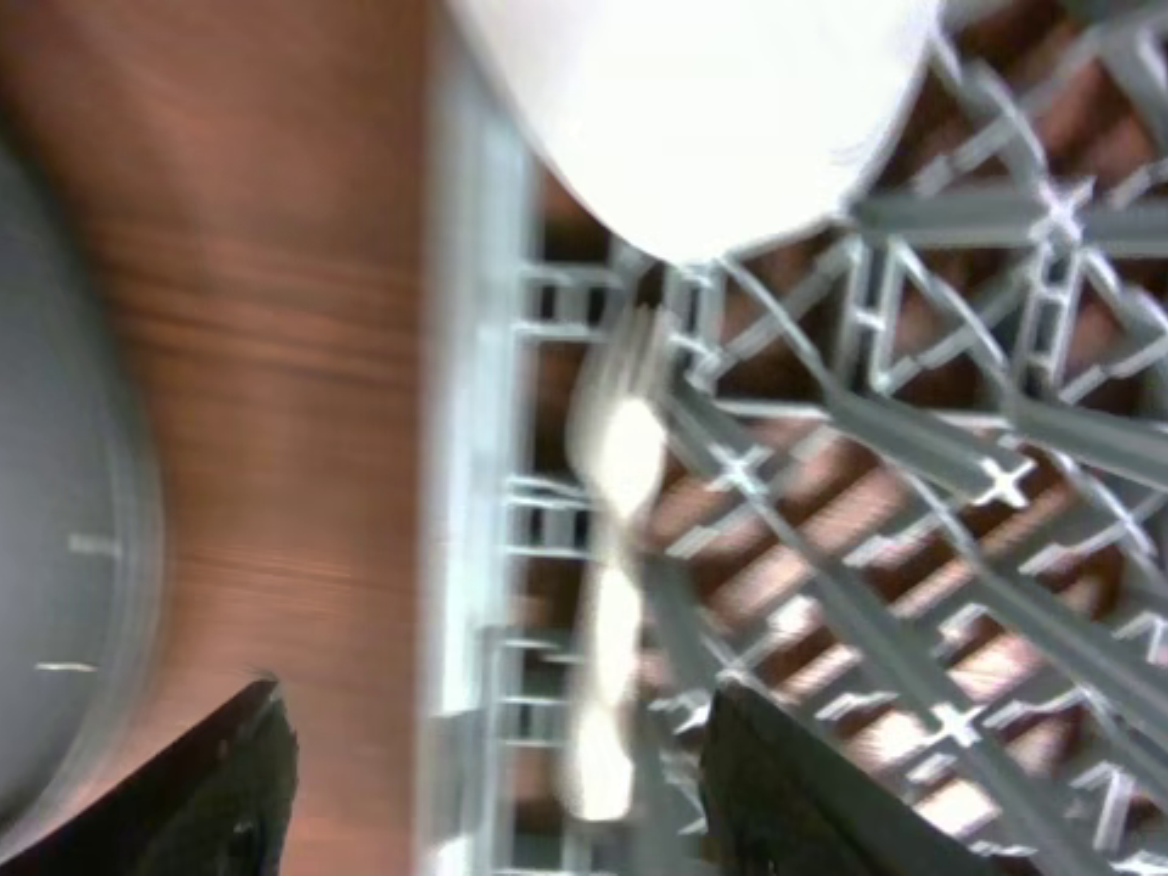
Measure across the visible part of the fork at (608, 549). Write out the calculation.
True size ≈ 16.0 cm
Edge pixels: (591, 821), (624, 311)
Apparent size = √((624 - 591)² + (821 - 311)²) = 511 px
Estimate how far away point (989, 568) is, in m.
0.241
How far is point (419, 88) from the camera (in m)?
0.230
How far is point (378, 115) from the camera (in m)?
0.233
